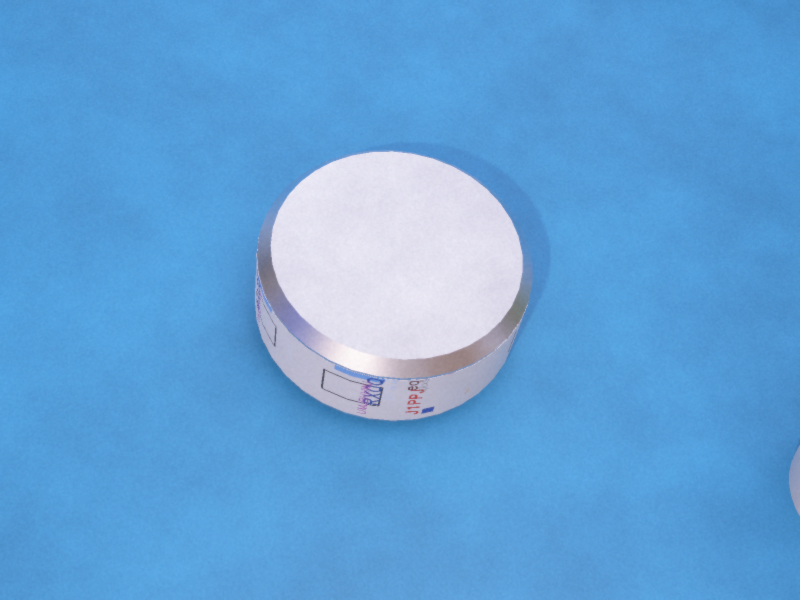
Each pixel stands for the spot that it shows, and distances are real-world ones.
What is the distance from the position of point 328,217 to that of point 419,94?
99 mm

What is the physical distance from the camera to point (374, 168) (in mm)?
387

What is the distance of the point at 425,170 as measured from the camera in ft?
1.276

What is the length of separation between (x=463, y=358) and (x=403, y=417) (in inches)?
1.20

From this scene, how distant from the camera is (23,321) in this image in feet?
1.253

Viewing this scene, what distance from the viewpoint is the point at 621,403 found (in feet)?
1.285

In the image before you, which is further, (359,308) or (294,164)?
(294,164)

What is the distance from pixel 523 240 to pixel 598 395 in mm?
56

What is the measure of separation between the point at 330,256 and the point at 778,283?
0.164m

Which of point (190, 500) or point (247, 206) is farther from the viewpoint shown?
point (247, 206)

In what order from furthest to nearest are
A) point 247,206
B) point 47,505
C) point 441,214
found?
point 247,206, point 441,214, point 47,505

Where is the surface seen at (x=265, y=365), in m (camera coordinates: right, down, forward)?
(-0.042, 0.021, 0.384)

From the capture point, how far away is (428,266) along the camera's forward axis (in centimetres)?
36.9

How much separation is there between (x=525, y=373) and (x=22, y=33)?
222 mm

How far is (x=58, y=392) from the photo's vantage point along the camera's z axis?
37.0 cm

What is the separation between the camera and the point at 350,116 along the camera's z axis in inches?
17.49

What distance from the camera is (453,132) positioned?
17.55 inches

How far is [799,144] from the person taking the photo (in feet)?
1.521

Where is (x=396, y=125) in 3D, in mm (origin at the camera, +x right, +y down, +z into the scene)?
(-1, -63, 444)

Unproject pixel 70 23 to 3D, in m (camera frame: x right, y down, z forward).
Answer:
(-0.122, -0.102, 0.452)

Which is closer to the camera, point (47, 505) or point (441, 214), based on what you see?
point (47, 505)

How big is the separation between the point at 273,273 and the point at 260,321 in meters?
0.024

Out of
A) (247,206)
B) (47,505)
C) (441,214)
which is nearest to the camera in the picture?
(47,505)
